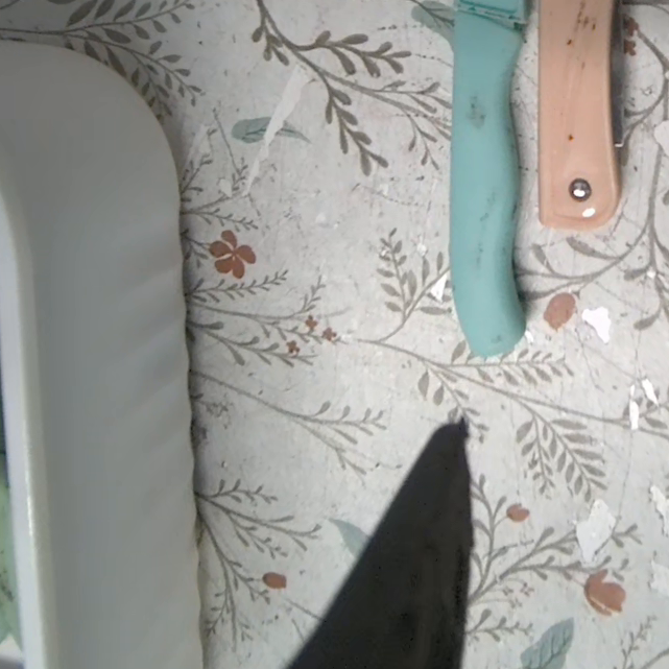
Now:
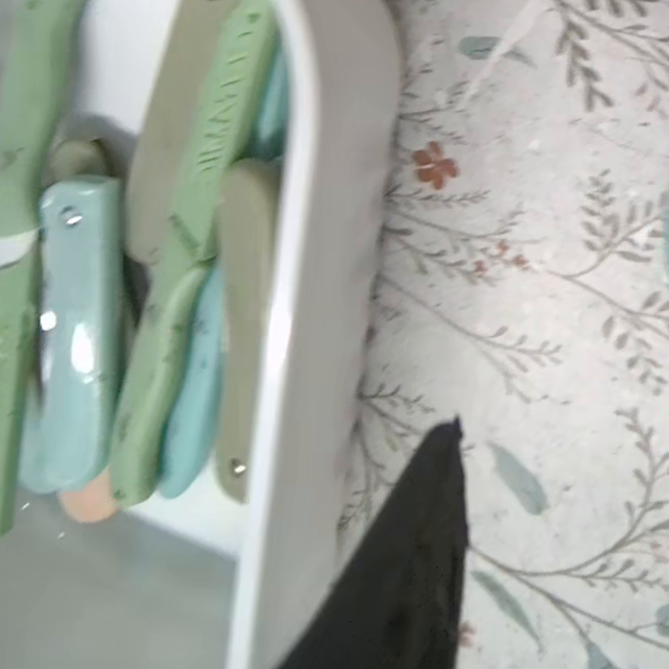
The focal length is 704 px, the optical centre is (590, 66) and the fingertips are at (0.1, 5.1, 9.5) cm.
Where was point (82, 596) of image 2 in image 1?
out of view
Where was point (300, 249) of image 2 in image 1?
[29, 371]
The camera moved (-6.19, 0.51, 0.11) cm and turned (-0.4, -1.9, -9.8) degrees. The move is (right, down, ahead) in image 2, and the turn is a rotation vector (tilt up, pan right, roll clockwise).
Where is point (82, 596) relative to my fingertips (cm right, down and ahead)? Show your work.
In image 1: out of view, so can't triangulate
Depth ≈ 23.7 cm
Right of the camera ≈ -17.1 cm
Down from the camera ≈ 16.7 cm
From the fingertips = (right, down, depth) − fingertips = (-17.1, 16.7, 23.7) − (0.1, 5.1, 9.5) = (-17.2, 11.6, 14.2) cm
Between the fingers? no
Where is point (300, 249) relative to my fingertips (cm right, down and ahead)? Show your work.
In image 1: (29, 371)
Lens distortion: small
Corrected for the turn = (29, 371) rotated by (0.4, 1.9, 9.8) degrees = (26, 262)
Disparity in x = 26 − 300 = -274 px
Pixels from centre = 26 − 590 = -564 px
Depth = (focal length × move right − pixels from centre × move ahead) / disparity = (704 × (-6.19) − (-564) × 0.11) / (-274) = (-4357.76 − (-62.04)) / (-274) = -4295.72 / (-274) = 15.7 cm
Right of the camera ≈ -6.5 cm
Down from the camera ≈ 3.8 cm
From the fingertips = (right, down, depth) − fingertips = (-6.5, 3.8, 15.7) − (0.1, 5.1, 9.5) = (-6.6, -1.3, 6.2) cm
Between the fingers? no
